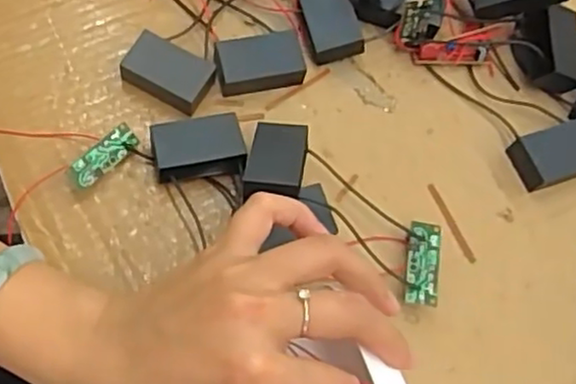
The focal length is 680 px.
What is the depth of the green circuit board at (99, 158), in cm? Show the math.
Opposite edges: (70, 182), (135, 132)
Physical size ~ 4.5 cm
Apparent size = sqrt((135 - 70)**2 + (182 - 132)**2) = 82 px
Distance from the camera = focal length * physical size / apparent size = 680 * 4.5 / 82 = 37.3 cm
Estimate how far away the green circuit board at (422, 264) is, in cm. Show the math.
Opposite edges: (424, 222), (419, 306)
Physical size ~ 4.4 cm
Apparent size = sqrt((424 - 419)**2 + (306 - 222)**2) = 84 px
Distance from the camera = focal length * physical size / apparent size = 680 * 4.4 / 84 = 35.6 cm
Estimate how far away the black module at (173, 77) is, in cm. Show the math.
Opposite edges: (127, 50), (207, 94)
Physical size ~ 5.3 cm
Apparent size = sqrt((207 - 127)**2 + (94 - 50)**2) = 91 px
Distance from the camera = focal length * physical size / apparent size = 680 * 5.3 / 91 = 39.6 cm
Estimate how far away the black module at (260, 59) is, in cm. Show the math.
Opposite edges: (215, 69), (303, 53)
Physical size ~ 5.2 cm
Apparent size = sqrt((303 - 215)**2 + (69 - 53)**2) = 89 px
Distance from the camera = focal length * physical size / apparent size = 680 * 5.2 / 89 = 39.7 cm
